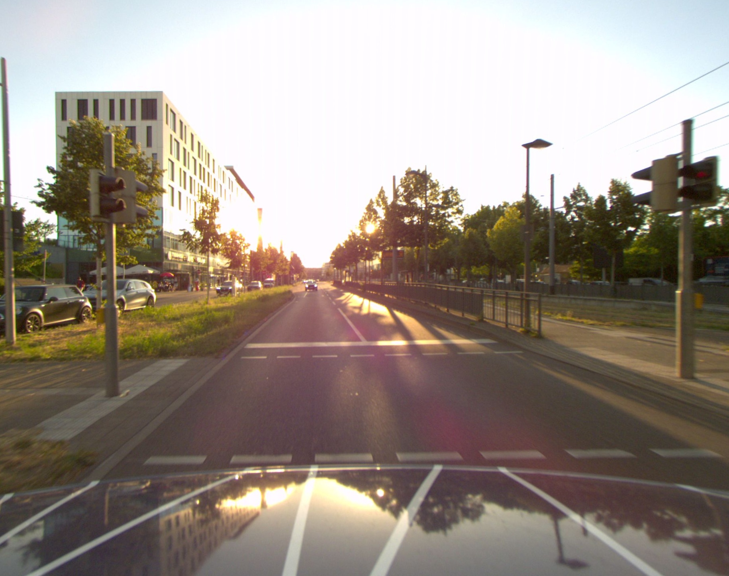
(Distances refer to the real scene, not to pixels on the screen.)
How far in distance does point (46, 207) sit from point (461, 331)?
11.9 meters

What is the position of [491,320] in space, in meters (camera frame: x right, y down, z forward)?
(4.03, 1.06, 12.79)

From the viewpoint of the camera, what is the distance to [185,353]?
304 inches

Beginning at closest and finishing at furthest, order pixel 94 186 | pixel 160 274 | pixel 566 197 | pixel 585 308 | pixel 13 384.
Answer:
pixel 94 186 → pixel 13 384 → pixel 585 308 → pixel 566 197 → pixel 160 274

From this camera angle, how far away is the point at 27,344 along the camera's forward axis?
7.94 metres

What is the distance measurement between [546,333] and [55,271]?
37312 millimetres

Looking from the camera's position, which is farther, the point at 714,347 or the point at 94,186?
the point at 714,347

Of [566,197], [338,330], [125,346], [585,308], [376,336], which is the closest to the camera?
[125,346]

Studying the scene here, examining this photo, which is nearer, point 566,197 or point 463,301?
point 463,301

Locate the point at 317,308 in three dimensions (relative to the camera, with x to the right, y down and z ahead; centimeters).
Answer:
(-277, 113, 2035)

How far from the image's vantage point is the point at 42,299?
9704 mm

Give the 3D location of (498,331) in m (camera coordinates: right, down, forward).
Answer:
(3.39, 1.15, 10.20)

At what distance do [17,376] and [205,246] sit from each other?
47.0 ft

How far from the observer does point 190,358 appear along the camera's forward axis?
279 inches

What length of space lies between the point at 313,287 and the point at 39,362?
43.3m

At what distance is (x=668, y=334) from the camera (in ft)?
34.7

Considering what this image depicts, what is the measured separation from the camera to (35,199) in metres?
8.50

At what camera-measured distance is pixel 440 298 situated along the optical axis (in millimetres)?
14989

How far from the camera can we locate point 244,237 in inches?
1118

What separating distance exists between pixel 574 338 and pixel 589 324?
11.4 feet

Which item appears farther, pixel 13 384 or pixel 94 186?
pixel 13 384

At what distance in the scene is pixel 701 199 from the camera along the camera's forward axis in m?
5.16

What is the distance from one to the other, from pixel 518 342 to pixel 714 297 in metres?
14.9
